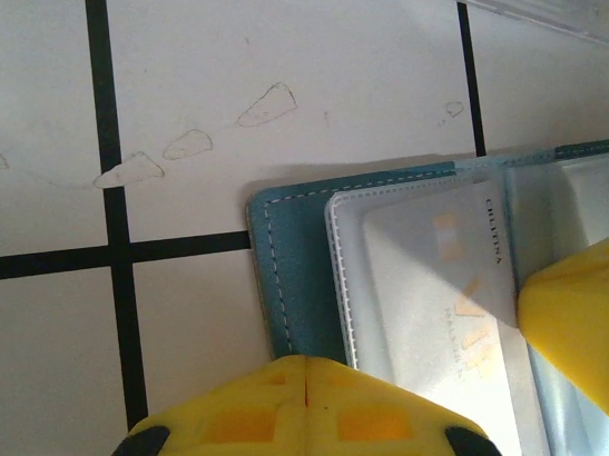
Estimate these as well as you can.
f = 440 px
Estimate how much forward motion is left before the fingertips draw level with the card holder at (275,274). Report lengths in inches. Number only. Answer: 0.5
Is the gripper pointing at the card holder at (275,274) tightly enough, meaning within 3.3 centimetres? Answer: Yes
